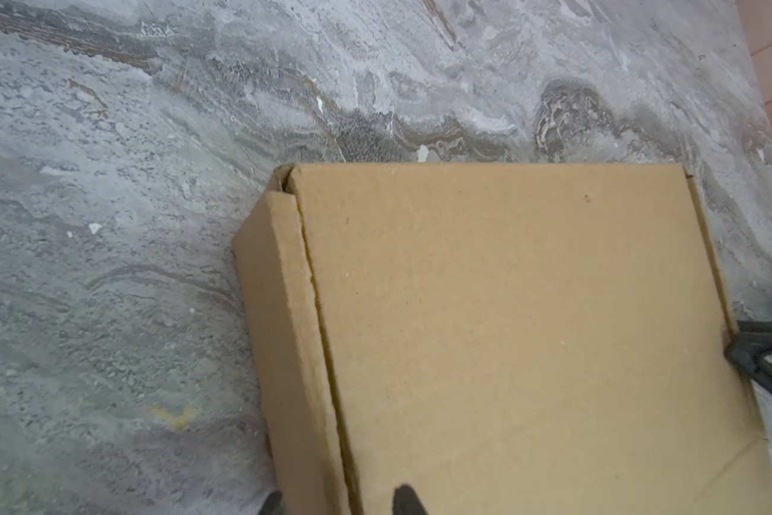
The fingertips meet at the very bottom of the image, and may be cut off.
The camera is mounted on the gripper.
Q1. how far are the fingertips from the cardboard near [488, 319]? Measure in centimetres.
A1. 8.5

